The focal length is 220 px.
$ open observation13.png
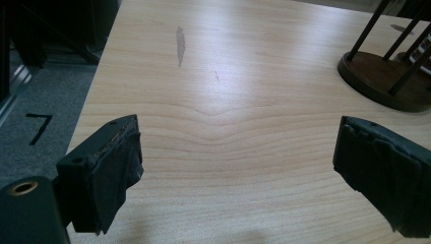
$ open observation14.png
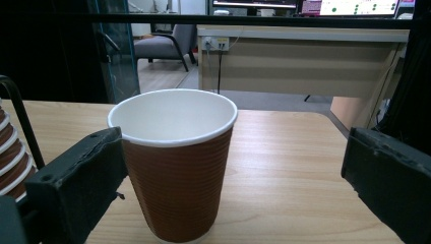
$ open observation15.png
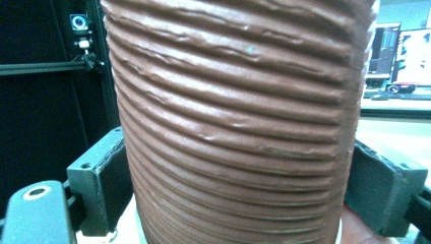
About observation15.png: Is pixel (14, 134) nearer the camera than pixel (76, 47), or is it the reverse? pixel (14, 134)
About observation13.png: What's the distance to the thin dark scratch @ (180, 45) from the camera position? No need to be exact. around 10 inches
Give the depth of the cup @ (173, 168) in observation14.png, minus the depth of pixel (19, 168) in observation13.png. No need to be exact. -25 inches
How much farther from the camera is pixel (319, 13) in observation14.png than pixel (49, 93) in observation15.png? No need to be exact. 22 inches
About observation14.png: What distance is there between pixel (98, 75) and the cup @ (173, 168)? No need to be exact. around 57 inches
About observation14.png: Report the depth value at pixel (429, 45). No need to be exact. around 37 inches
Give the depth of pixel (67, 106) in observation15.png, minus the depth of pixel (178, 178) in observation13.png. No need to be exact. 39 inches
